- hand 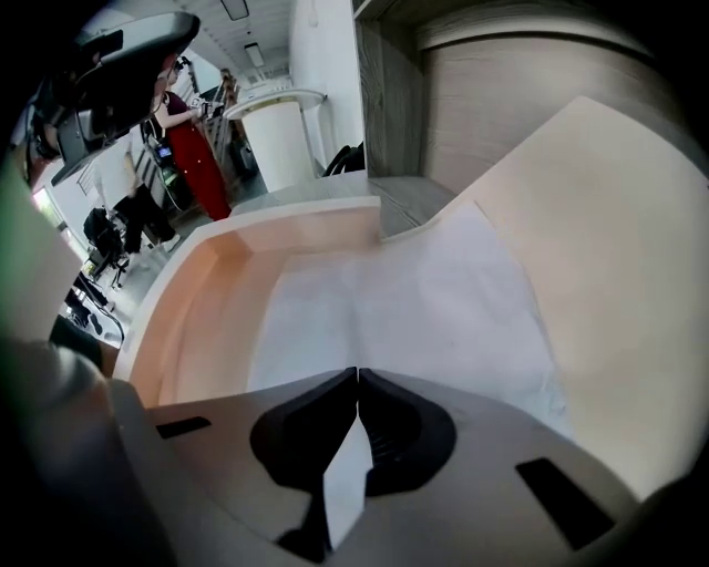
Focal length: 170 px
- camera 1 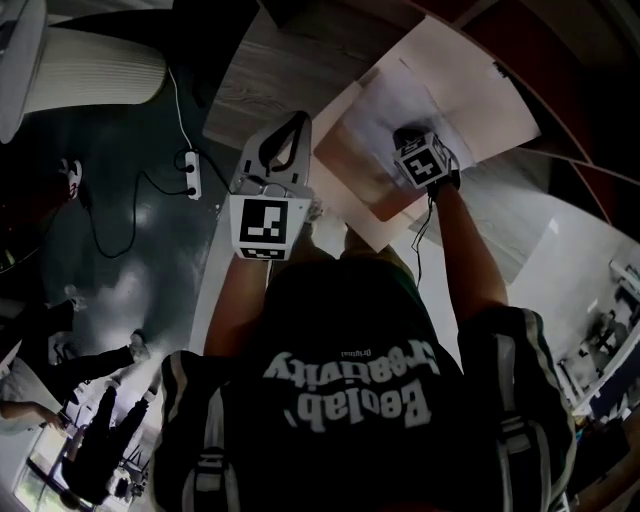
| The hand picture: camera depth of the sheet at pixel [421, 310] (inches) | 5.3 |
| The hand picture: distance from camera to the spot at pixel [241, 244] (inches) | 6.8 |
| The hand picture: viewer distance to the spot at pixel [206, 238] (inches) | 5.5 |
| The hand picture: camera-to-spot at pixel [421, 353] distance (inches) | 4.5 |
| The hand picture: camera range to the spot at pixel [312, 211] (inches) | 5.7 |
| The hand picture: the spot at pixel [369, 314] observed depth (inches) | 5.6 |
